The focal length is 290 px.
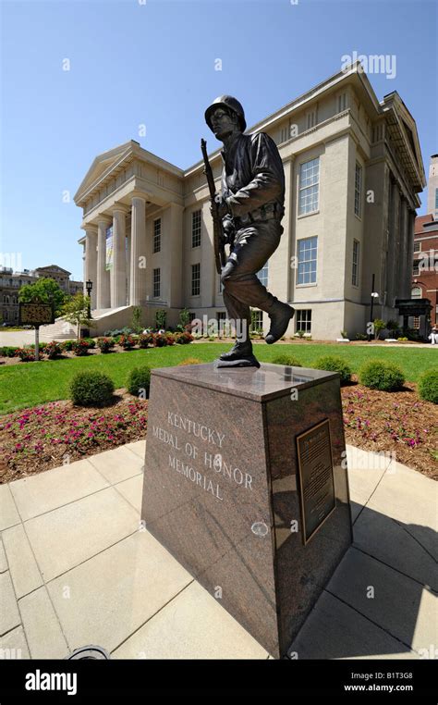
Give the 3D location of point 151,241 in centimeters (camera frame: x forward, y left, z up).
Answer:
(3584, 852, 1385)

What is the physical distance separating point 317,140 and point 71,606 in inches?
1113

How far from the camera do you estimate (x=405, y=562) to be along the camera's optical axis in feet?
8.91

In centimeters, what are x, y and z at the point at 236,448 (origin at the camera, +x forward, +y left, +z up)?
(231, -14, -77)

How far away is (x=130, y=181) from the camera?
3036 cm

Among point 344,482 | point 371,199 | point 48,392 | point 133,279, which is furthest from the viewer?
point 133,279

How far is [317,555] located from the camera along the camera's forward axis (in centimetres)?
249

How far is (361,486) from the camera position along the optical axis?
4.04m

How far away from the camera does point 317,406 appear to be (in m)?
2.71

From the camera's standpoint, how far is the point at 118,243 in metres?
33.2

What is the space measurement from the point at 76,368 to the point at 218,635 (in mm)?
11033

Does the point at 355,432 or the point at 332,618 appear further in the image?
the point at 355,432

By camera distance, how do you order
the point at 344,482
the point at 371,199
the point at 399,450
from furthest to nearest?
the point at 371,199 > the point at 399,450 > the point at 344,482

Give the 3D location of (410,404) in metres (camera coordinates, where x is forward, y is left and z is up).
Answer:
(6.44, -4.32, -1.18)

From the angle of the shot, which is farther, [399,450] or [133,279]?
[133,279]

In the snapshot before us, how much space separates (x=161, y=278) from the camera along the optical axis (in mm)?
34469

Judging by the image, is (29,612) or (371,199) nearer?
(29,612)

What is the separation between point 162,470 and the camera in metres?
3.10

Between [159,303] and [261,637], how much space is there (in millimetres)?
32006

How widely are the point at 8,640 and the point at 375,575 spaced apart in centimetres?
301

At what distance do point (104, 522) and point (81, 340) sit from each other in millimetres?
15522

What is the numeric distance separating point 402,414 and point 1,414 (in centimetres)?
895

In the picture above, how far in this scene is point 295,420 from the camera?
94.9 inches
